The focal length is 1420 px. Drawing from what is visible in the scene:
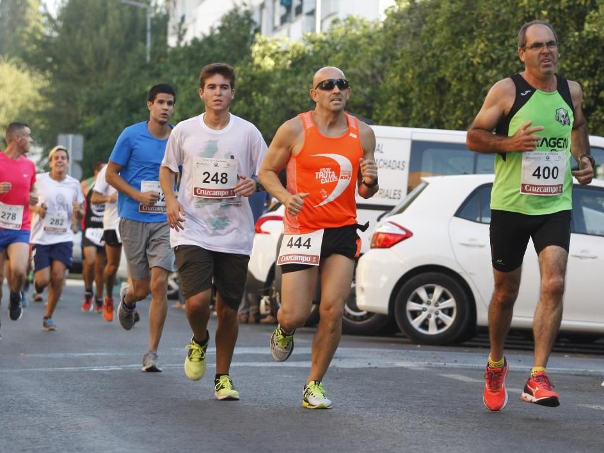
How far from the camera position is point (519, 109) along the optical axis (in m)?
7.63

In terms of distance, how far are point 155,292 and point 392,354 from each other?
9.23 feet

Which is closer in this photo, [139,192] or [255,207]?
[139,192]

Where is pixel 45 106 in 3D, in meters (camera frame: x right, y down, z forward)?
(-9.76, -4.56, 53.96)

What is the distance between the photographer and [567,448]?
248 inches

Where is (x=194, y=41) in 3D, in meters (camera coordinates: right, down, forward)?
(-3.36, -5.79, 44.55)

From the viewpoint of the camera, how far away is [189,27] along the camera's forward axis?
6865 cm

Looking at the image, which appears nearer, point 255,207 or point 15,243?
point 15,243

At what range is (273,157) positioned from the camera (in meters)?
7.74

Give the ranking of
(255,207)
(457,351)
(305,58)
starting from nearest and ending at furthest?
(457,351)
(255,207)
(305,58)

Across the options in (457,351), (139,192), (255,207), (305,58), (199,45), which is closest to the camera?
(139,192)

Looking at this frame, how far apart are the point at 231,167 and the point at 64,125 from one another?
4518cm

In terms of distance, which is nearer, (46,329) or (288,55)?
(46,329)

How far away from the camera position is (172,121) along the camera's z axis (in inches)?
1686

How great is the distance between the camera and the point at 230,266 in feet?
27.6

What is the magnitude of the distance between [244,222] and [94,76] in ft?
150

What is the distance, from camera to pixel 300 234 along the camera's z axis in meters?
7.67

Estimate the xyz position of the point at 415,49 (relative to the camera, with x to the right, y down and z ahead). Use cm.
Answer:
(201, -313, 2510)

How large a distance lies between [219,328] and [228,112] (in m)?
1.36

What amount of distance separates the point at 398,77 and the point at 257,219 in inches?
357

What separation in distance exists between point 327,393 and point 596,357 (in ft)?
16.2

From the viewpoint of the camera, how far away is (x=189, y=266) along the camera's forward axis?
27.5 feet

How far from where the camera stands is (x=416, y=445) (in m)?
6.28
